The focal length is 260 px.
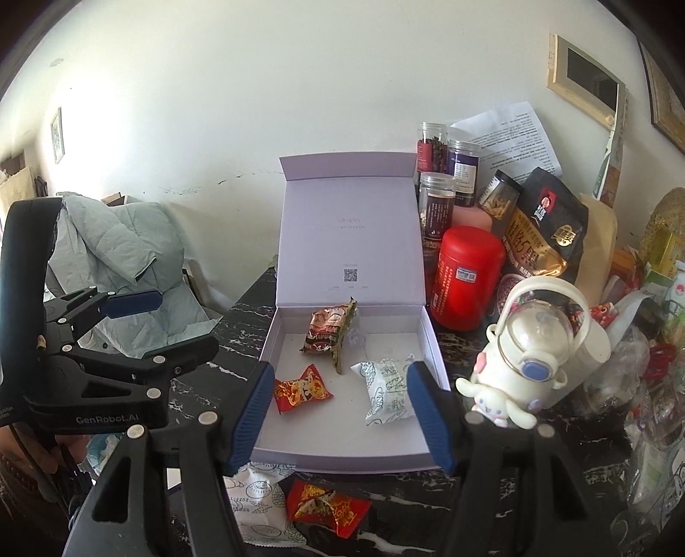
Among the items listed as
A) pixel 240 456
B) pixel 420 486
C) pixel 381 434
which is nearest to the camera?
pixel 240 456

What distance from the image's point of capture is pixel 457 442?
0.067 meters

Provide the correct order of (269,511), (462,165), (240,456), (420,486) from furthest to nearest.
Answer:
(462,165) > (420,486) > (269,511) > (240,456)

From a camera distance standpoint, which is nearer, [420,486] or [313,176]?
[420,486]

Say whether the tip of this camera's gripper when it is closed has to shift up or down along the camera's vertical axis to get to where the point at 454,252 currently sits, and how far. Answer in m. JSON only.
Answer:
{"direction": "up", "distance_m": 0.100}

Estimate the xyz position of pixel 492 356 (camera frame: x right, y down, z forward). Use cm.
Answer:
(15.4, 6.1, 22.9)

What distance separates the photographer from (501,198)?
377 millimetres

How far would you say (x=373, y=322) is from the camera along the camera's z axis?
0.399m

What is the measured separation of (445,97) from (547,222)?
0.313 meters

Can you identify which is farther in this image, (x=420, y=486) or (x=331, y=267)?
(x=331, y=267)

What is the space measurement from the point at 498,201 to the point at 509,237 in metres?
0.067

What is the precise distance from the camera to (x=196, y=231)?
0.770 metres

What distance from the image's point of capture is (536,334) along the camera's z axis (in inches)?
7.20

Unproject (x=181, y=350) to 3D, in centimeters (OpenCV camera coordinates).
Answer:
(-9.1, 3.1, 12.9)

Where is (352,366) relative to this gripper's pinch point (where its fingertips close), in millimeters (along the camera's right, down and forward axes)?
(15, 53, 200)

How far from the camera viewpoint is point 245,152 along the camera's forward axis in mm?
569

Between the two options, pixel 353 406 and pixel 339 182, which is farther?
pixel 339 182

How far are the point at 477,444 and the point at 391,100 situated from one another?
0.563 meters

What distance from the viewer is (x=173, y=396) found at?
317 millimetres

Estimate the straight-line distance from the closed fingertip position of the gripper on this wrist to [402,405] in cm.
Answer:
17.3

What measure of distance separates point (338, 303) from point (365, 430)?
0.183 m

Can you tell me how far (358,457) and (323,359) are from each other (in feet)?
0.583

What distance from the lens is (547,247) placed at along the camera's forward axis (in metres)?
0.265

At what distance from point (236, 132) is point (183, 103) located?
23.4 cm

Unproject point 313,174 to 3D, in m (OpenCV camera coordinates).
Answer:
(-0.046, -0.210, 0.416)

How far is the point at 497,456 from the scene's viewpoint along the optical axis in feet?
0.183

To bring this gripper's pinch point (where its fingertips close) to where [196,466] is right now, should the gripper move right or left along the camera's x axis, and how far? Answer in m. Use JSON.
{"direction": "left", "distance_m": 0.039}
